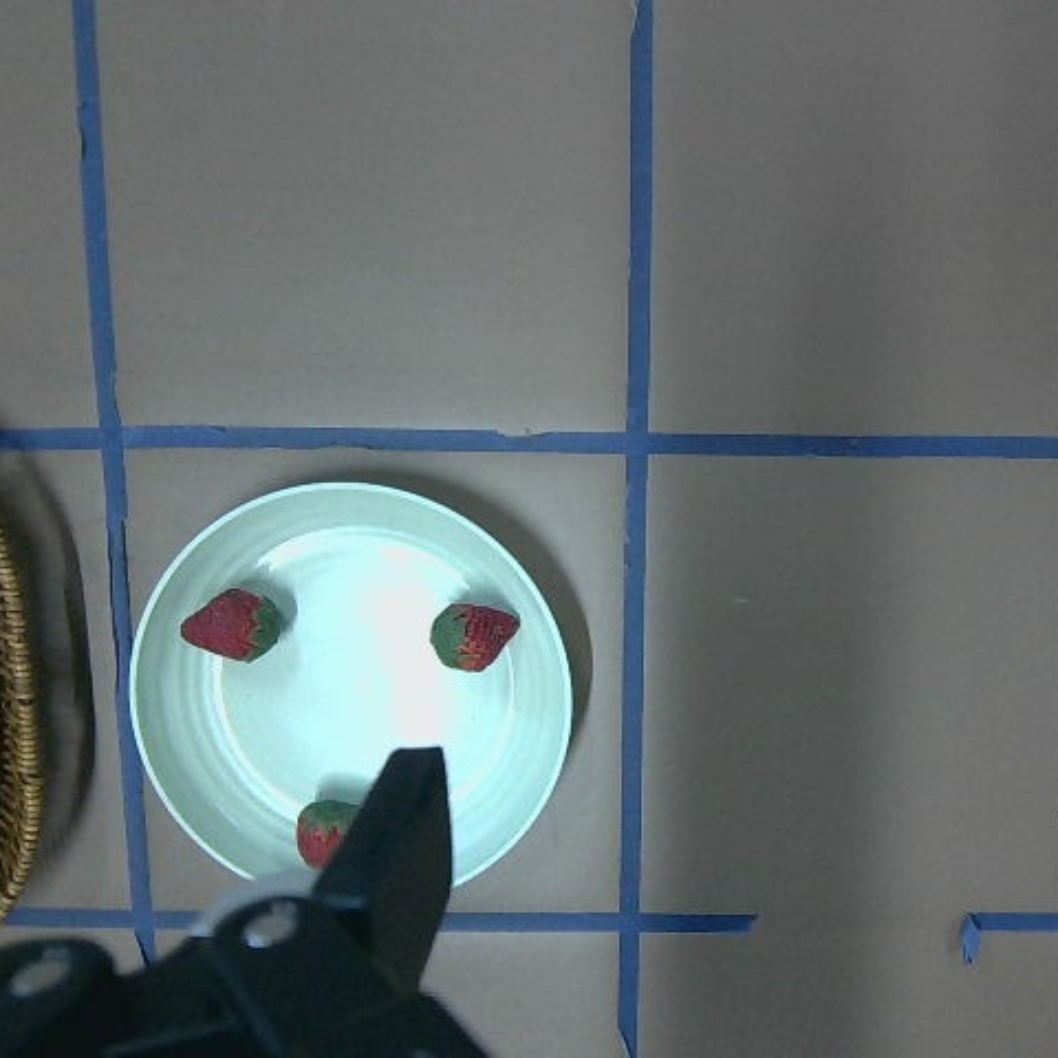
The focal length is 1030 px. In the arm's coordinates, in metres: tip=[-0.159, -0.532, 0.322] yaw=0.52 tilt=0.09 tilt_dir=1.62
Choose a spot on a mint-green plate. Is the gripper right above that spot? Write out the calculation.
Mint-green plate: pixel (245, 739)
Where the gripper would land: (694, 522)
Gap right in the image ≈ -0.212 m
Gap up in the image ≈ -0.099 m
Image right, in the arm's axes = (cos(yaw), sin(yaw)) = (cos(0.52), sin(0.52)) = (0.868, 0.497)
Image up, in the arm's axes = (-sin(yaw), cos(yaw)) = (-0.497, 0.868)
Move = gap right × image right + gap up × image up = -0.212 × (0.868, 0.497) + (-0.099) × (-0.497, 0.868) = (-0.135, -0.191) m
Goal = tip + move = (-0.159, -0.532) + (-0.135, -0.191) = (-0.294, -0.723) m
Distance to move = √((-0.135)² + (-0.191)²) = 0.234 m
Lined up (within 0.02 m)? 0.234 ≥ 0.02, so no
